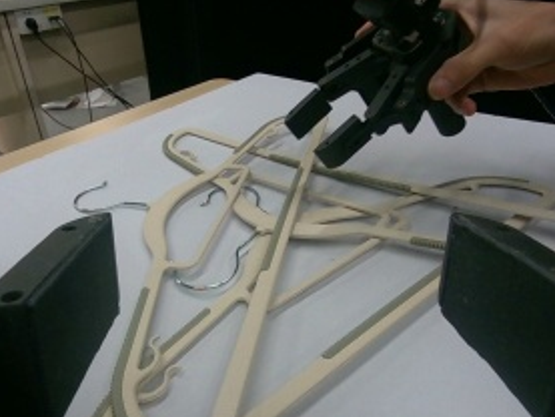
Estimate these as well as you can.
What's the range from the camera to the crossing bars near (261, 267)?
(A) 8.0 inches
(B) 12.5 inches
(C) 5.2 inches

B

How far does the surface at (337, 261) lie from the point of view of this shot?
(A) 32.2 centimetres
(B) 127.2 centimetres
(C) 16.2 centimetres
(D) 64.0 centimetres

A

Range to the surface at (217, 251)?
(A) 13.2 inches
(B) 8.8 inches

A

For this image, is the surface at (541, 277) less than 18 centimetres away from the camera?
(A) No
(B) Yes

B

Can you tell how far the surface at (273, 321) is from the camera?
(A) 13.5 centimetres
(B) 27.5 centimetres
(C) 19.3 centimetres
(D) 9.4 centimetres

B

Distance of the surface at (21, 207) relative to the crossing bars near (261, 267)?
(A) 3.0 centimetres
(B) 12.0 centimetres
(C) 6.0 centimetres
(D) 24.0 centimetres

D

